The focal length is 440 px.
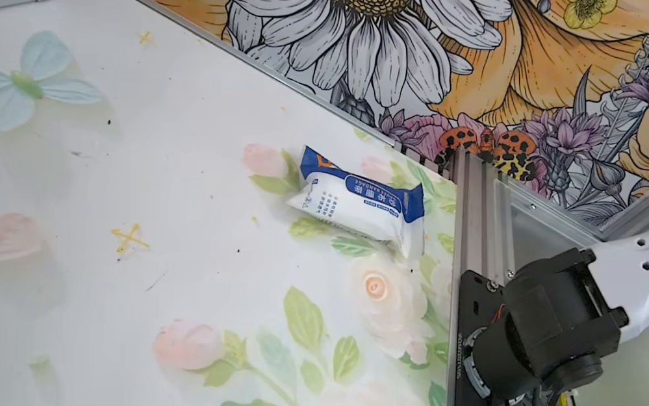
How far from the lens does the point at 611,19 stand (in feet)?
1.471

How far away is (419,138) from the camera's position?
0.628 m

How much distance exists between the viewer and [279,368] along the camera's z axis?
0.342 metres

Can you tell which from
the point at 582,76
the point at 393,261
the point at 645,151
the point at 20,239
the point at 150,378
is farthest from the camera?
the point at 645,151

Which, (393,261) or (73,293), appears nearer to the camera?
(73,293)

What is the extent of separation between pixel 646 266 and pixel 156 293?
0.355m

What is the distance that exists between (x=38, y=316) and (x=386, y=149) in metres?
0.365

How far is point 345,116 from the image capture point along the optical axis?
0.573 m

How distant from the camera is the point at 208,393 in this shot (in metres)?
0.317

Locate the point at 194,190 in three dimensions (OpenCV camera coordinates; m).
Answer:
(-0.106, -0.011, 0.409)

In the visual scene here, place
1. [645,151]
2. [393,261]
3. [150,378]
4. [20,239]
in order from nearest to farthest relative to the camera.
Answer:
[150,378] → [20,239] → [393,261] → [645,151]

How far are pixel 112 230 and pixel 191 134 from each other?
0.118 m

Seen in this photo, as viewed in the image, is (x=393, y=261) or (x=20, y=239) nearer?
(x=20, y=239)

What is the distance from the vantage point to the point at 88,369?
1.002 ft

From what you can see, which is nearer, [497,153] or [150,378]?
[150,378]

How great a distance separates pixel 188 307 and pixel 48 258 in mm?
91

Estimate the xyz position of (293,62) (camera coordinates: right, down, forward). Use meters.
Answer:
(-0.035, -0.178, 0.610)

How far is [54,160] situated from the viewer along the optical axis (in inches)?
15.03

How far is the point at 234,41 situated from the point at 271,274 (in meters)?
0.354

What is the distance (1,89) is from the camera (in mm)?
403

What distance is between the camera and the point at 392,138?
0.642 m

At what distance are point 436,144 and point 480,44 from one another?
15.5 cm

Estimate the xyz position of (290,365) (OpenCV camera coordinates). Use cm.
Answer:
(-2.2, 11.5, 34.6)
